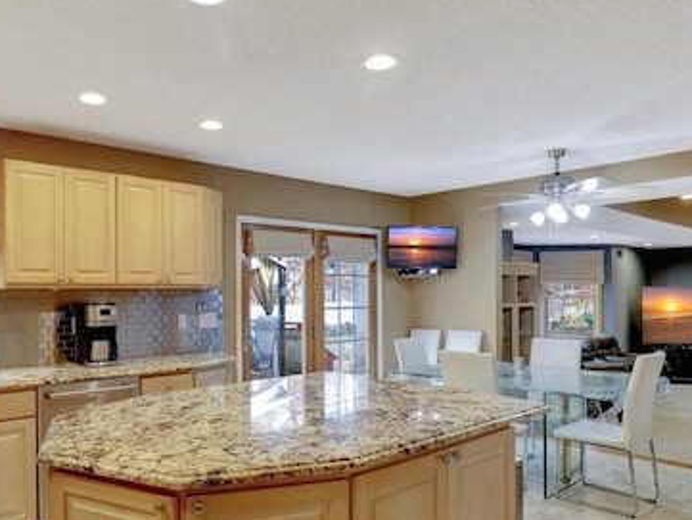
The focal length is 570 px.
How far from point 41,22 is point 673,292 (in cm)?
1069

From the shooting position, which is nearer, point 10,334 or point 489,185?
point 10,334

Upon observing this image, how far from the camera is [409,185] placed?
5687mm

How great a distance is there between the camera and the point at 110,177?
3619mm

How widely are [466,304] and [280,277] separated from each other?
76.2 inches

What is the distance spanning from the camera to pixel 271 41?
8.05 ft

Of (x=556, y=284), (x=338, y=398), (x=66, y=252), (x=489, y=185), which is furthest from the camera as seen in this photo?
(x=556, y=284)

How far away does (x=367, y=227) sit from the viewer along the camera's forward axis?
5905 mm

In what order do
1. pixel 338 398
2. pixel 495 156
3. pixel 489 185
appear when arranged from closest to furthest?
pixel 338 398, pixel 495 156, pixel 489 185

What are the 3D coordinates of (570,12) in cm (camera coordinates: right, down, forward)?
(83, -92, 233)

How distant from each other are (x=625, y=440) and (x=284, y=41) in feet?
10.1

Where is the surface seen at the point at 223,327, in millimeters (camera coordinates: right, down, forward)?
(-1018, 555, 4593)

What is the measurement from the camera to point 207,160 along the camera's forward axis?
4.48 meters

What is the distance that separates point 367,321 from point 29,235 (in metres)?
3.51

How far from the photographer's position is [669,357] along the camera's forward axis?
9884 mm

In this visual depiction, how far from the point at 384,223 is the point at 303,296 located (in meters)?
1.31

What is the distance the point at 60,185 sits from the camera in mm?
3377

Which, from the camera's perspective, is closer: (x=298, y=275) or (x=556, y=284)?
(x=298, y=275)

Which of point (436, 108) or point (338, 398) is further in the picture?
point (436, 108)

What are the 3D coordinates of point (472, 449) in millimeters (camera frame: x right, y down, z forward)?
(439, 676, 2052)

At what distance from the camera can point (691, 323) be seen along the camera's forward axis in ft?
33.3

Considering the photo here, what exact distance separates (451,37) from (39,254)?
2554 mm

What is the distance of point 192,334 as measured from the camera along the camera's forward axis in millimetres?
4367
